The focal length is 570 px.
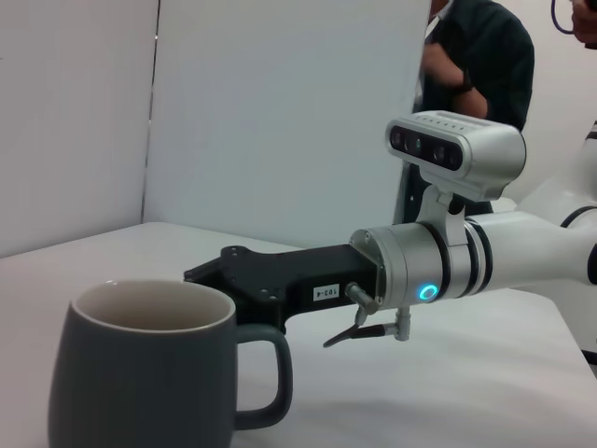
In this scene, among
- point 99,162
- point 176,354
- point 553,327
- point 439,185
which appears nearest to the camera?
point 176,354

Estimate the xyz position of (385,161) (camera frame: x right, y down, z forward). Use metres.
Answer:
(0.129, -0.089, 0.783)

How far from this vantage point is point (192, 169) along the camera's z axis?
857mm

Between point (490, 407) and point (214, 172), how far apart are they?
0.55 metres

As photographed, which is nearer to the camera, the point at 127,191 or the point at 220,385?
the point at 220,385

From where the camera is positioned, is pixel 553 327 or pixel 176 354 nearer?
pixel 176 354

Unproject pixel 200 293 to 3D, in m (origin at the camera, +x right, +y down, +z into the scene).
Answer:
(-0.050, 0.037, 0.309)

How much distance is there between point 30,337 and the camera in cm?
43.6

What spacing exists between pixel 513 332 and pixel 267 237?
0.38m

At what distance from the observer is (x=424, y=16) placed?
744 millimetres

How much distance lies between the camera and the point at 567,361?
1.726 feet

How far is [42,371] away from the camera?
38.7 centimetres

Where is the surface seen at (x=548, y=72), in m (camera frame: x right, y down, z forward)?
(0.894, -0.540, 2.007)

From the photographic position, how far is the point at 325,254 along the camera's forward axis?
0.36 metres

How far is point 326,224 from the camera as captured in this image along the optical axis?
32.21 inches

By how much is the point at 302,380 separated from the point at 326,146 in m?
0.45

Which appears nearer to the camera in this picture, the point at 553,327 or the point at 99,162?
the point at 553,327

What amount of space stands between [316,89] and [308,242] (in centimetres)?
21.8

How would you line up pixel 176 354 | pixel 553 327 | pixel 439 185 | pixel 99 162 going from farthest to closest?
pixel 99 162, pixel 553 327, pixel 439 185, pixel 176 354

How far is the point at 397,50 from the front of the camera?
2.482 ft

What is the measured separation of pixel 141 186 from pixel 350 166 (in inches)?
12.38

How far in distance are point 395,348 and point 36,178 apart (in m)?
0.43

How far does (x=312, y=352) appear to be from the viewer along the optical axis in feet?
1.54
